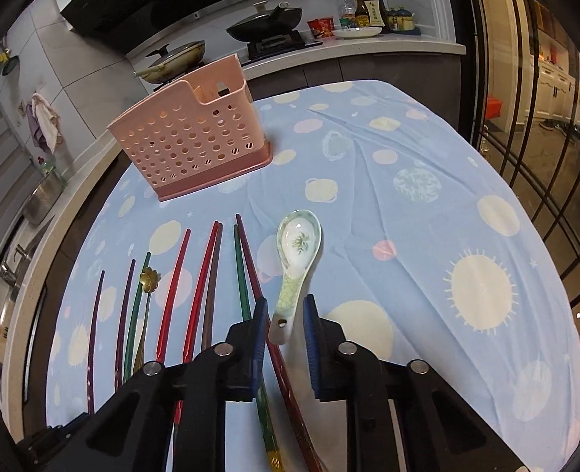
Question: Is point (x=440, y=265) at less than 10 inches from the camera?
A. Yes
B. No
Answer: A. Yes

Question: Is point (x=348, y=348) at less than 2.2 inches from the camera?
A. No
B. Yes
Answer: A. No

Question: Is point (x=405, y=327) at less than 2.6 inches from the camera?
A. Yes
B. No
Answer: B. No

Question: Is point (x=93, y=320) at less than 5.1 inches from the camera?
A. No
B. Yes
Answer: A. No

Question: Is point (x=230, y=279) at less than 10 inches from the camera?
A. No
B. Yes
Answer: B. Yes

